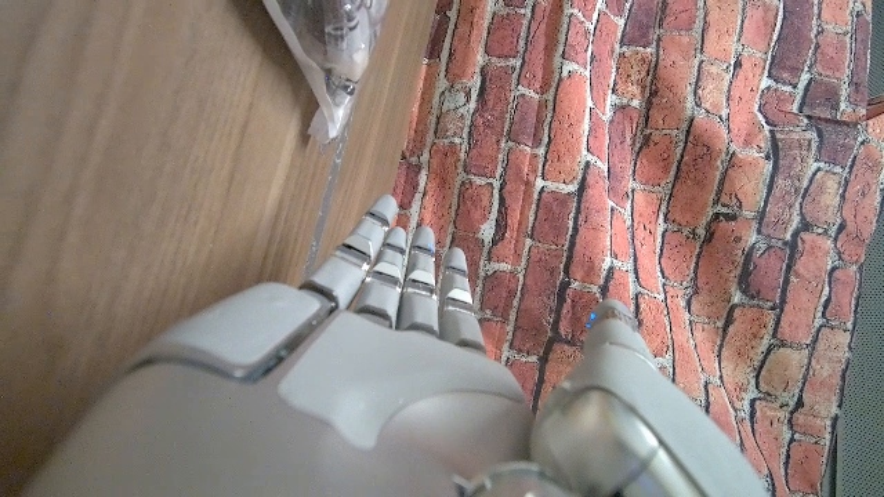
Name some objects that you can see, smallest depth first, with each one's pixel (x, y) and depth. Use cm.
clear plastic bag: [332, 42]; 16.0 cm
red brick-print cloth: [691, 164]; 54.2 cm

